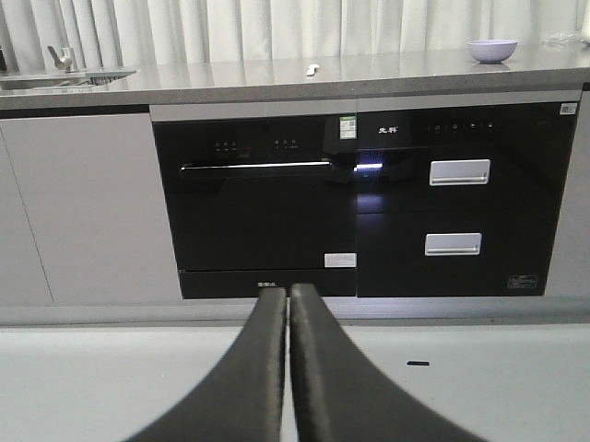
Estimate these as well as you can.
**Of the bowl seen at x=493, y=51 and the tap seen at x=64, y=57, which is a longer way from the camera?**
the tap

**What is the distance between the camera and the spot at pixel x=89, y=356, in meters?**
1.46 m

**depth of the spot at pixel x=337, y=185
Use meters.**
1.35 m

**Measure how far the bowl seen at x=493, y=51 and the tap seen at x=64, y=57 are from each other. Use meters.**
1.45 m

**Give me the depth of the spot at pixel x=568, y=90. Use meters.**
1.20 m

